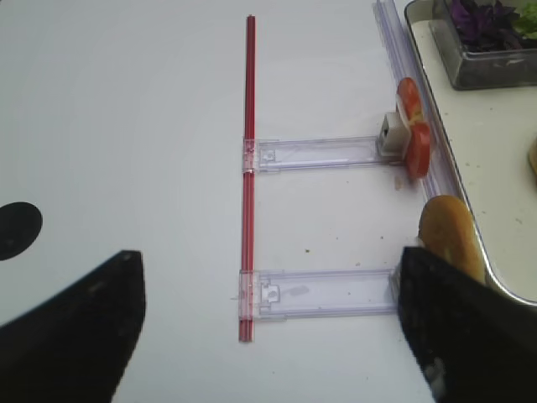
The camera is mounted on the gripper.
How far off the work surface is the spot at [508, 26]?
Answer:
2.4 centimeters
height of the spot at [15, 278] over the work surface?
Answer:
0.0 centimeters
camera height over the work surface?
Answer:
32.6 centimeters
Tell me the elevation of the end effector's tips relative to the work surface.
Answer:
21.0 centimeters
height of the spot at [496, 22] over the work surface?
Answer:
2.3 centimeters
